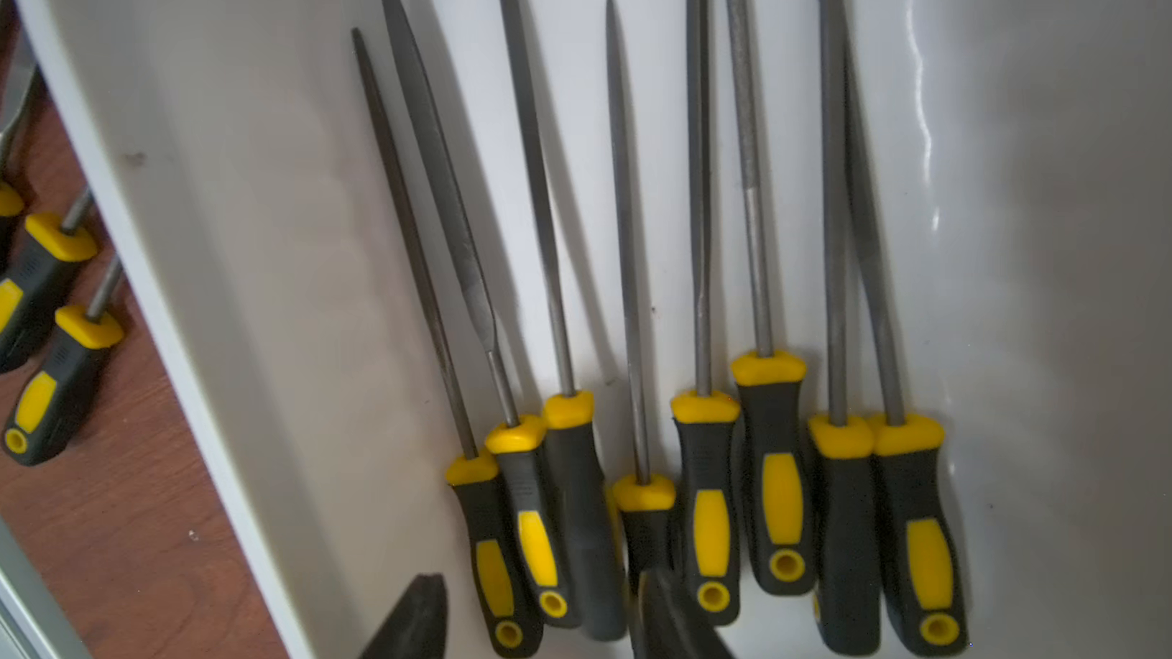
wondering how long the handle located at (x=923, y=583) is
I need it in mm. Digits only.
57
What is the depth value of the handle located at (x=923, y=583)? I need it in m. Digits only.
0.120
